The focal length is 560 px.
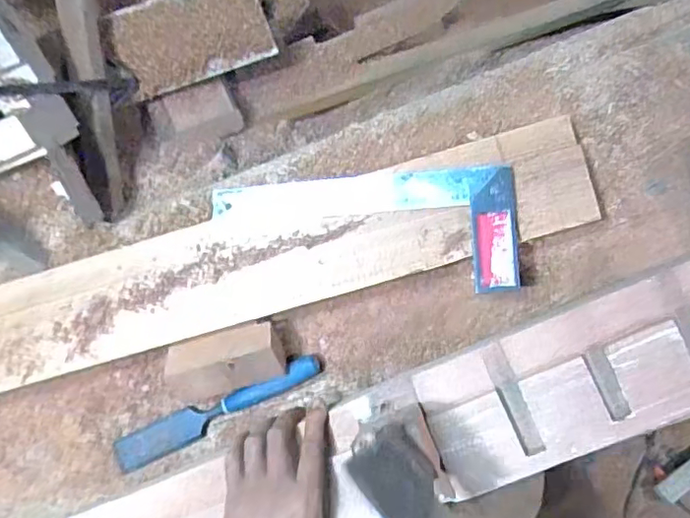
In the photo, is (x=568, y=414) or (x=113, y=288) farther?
(x=113, y=288)

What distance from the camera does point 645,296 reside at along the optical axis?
45.5 cm

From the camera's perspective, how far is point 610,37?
22.99 inches

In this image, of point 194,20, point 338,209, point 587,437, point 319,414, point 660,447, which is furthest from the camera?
point 660,447

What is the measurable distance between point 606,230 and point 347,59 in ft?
1.460

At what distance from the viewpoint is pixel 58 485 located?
641 millimetres

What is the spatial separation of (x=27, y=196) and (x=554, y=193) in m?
0.565

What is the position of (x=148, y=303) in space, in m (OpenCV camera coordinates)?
(-0.200, 0.046, 0.583)

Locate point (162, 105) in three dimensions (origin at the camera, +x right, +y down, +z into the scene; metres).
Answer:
(-0.242, -0.204, 0.761)

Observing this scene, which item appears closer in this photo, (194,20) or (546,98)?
(546,98)

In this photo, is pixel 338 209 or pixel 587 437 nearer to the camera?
pixel 587 437

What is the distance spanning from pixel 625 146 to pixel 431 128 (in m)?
0.200

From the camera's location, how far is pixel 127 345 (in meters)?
0.588

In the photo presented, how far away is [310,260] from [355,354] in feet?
0.385

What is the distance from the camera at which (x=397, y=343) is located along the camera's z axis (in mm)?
596

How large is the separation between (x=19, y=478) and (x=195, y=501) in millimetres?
267

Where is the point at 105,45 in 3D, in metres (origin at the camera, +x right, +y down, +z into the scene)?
(-0.295, -0.264, 0.711)

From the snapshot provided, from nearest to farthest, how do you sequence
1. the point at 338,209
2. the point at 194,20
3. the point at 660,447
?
the point at 338,209, the point at 194,20, the point at 660,447

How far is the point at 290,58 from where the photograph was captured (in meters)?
0.797

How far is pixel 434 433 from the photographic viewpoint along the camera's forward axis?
47.8 cm

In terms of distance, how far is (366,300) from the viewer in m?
0.601

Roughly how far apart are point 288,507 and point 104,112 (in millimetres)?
518

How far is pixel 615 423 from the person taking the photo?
45.0cm
